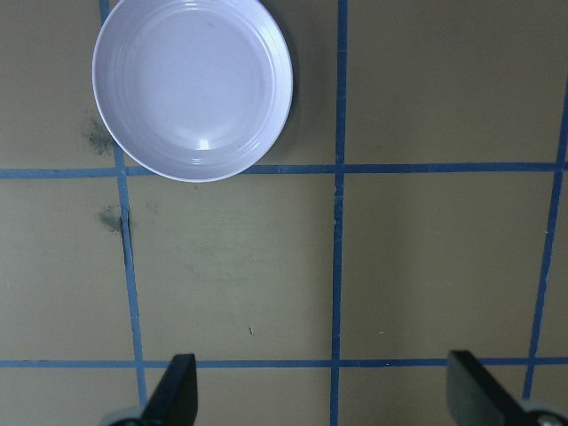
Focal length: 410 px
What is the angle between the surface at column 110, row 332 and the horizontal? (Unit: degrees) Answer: 0 degrees.
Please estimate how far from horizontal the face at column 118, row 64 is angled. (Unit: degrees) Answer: 32 degrees.
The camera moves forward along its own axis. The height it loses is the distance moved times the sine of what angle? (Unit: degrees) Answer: 77 degrees.
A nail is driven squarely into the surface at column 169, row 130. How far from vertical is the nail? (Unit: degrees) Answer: 6 degrees.
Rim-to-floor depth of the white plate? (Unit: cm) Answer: 2 cm.
